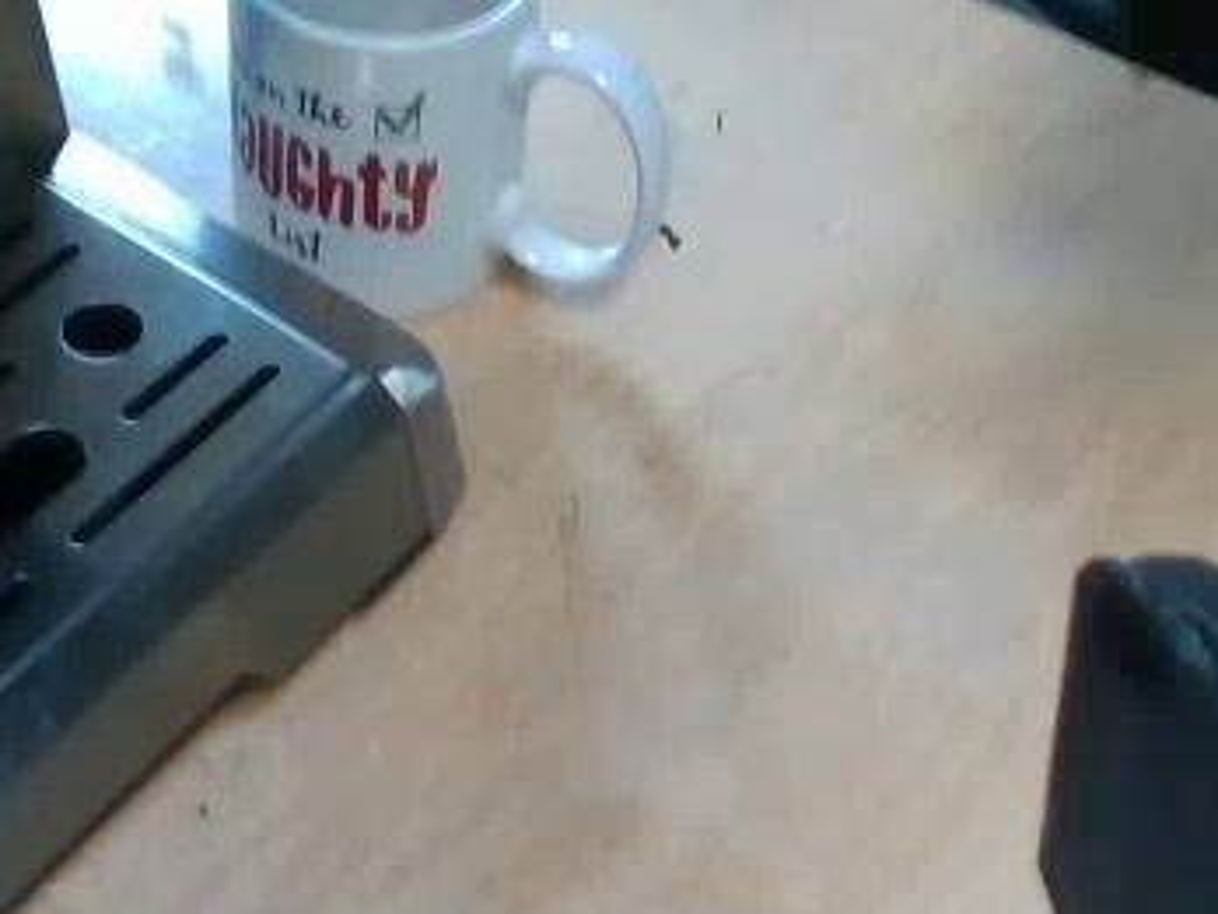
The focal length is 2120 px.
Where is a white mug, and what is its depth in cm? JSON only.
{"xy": [376, 89], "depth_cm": 51.7}
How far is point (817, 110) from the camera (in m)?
0.648
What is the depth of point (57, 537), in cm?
44.3
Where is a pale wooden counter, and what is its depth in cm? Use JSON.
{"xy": [827, 537], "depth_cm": 52.5}
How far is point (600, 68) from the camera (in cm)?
52.5
